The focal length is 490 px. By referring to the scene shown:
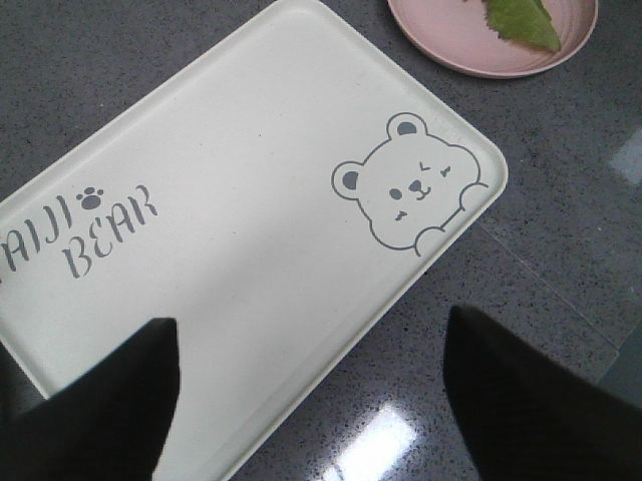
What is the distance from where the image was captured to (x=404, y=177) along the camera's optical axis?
41.7cm

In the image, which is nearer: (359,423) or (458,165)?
(359,423)

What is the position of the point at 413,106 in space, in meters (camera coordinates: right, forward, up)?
(0.092, 0.438, 0.100)

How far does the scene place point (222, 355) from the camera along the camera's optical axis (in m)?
0.362

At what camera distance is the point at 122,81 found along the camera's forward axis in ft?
1.463

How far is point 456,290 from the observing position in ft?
1.279

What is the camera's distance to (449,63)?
0.434 m

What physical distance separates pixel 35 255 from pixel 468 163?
355 mm

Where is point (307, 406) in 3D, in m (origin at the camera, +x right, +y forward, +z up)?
(-0.001, 0.357, -0.134)

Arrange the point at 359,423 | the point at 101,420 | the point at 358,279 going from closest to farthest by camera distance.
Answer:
the point at 101,420 < the point at 359,423 < the point at 358,279

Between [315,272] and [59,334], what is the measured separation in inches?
7.57

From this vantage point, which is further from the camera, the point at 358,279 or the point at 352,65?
the point at 352,65

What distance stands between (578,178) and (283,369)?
294 mm

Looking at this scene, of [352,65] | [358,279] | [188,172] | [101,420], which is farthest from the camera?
[352,65]

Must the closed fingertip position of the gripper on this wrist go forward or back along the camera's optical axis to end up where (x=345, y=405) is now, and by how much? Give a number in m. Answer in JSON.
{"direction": "forward", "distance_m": 0.238}

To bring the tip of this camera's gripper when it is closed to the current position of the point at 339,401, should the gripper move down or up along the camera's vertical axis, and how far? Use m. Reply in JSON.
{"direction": "down", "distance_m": 0.101}

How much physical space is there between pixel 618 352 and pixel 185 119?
1.285 feet

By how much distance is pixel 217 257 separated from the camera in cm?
38.9

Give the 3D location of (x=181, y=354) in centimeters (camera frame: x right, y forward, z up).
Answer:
(-9.3, 36.2, -9.8)

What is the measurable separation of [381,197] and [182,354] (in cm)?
19.7

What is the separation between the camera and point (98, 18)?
1.543 feet

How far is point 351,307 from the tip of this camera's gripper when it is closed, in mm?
262

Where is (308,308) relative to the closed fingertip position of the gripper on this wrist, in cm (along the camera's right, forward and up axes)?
(-0.1, 25.6, -3.7)

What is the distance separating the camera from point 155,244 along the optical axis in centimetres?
39.1

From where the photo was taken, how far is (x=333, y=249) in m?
0.393

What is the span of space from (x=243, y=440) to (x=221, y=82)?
0.959ft

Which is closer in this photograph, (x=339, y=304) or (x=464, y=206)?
(x=339, y=304)
